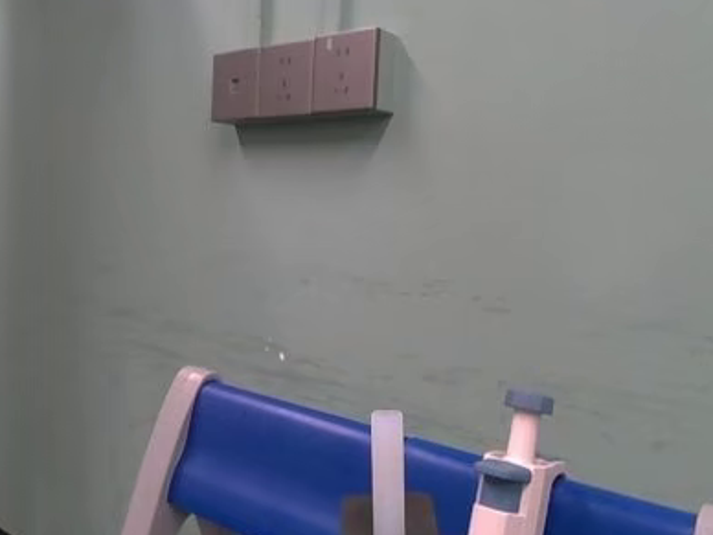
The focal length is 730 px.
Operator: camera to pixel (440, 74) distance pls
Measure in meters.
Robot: 0.756 meters.
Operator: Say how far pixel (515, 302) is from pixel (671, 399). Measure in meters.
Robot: 0.163 meters.
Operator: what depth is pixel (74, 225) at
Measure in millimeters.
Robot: 1196 millimeters.
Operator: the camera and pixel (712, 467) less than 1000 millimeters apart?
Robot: Yes.
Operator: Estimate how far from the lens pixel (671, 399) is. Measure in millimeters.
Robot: 616 millimeters.
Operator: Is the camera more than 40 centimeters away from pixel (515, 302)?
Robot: Yes.
